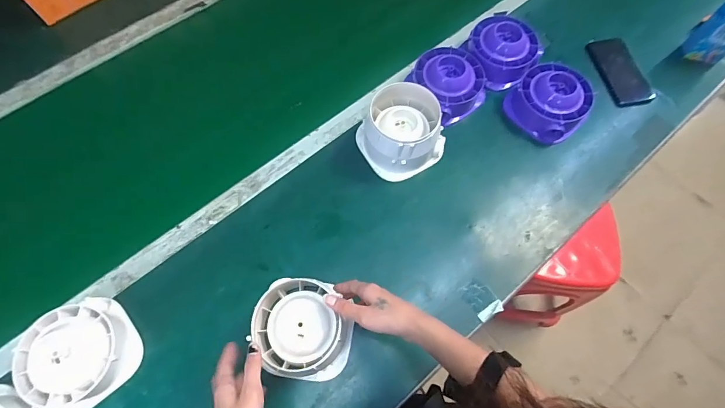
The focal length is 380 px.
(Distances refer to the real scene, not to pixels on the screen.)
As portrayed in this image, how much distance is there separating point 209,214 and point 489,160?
1.632 ft

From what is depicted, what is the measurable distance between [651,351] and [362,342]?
126.7 cm

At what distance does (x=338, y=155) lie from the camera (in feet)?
2.20

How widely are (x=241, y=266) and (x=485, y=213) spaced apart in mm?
409

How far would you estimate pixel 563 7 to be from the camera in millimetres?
853

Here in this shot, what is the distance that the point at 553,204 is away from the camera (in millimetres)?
660

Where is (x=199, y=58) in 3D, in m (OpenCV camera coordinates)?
(-0.443, -0.395, 1.029)

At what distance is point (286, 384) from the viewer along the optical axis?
1.789 feet

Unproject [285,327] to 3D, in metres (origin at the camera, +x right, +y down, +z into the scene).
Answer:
(-0.105, 0.167, 0.515)

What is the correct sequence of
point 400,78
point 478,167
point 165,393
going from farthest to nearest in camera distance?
point 400,78, point 478,167, point 165,393

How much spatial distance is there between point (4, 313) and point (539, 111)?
1.20m

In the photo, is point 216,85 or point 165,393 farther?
point 216,85

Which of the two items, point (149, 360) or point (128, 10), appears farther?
point (128, 10)

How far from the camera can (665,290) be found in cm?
133.0

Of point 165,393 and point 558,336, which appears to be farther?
point 558,336

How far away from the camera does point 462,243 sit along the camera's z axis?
0.62 meters

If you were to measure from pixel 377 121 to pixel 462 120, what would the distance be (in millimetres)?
175

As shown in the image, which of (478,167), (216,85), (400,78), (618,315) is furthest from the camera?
(618,315)

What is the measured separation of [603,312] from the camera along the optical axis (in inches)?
52.61

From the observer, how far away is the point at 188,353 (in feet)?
1.83

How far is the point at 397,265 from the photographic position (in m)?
0.61

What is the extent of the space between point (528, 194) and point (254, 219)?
1.561 feet

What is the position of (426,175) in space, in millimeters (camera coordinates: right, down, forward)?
(114, -51, 671)
